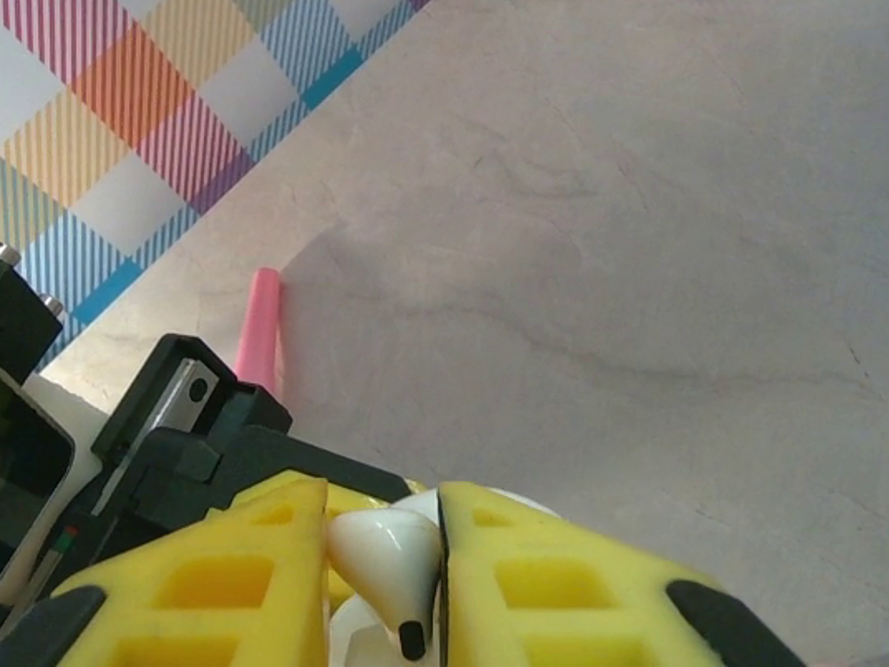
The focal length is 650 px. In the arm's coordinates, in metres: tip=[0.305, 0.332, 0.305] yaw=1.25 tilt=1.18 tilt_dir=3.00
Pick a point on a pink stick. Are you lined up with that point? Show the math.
Pink stick: pixel (257, 329)
Spot straight below the gripper: (384, 516)
Error right in the picture: about -0.216 m
Error up in the picture: about 0.253 m
Picture right, in the arm's axes = (cos(yaw), sin(yaw)) = (cos(1.25), sin(1.25)) = (0.315, 0.949)
Picture up, in the arm's axes = (-sin(yaw), cos(yaw)) = (-0.949, 0.315)
Move = error right * picture right + error up * picture up = -0.216 * (0.315, 0.949) + 0.253 * (-0.949, 0.315) = (-0.308, -0.125) m
New position = tip + move = (0.305, 0.332) + (-0.308, -0.125) = (-0.003, 0.207) m
Distance to move = sqrt((-0.308)^2 + (-0.125)^2) = 0.332 m
Lined up (within 0.02 m)? 0.332 >= 0.02, so no
